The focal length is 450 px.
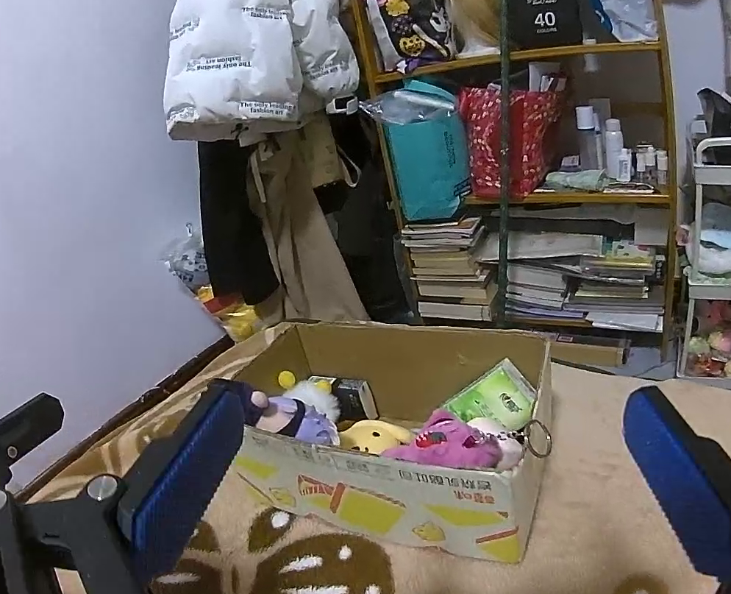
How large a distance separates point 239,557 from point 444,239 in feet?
2.955

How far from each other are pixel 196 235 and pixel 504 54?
98.2cm

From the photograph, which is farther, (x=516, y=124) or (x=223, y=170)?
(x=223, y=170)

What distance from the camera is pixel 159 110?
1.192m

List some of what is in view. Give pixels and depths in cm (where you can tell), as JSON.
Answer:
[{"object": "green tissue pack", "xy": [499, 396], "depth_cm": 33.9}, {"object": "keyring", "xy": [537, 436]}]

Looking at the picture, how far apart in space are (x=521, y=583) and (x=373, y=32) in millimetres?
1088

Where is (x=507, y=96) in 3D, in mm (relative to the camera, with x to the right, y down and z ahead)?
(284, -411, 837)

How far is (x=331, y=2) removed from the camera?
877 mm

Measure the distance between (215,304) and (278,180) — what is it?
1.317 feet

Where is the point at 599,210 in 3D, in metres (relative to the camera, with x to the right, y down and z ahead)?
(0.541, -0.198, 0.942)

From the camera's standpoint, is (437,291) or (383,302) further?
(383,302)

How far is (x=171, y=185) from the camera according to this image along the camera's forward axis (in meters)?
1.266

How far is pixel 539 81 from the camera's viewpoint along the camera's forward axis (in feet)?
2.733

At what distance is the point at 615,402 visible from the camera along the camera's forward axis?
0.387 m

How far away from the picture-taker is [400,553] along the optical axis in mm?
311

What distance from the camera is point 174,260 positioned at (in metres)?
1.223

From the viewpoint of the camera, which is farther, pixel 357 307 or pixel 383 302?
pixel 383 302

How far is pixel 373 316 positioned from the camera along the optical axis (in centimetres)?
136.2
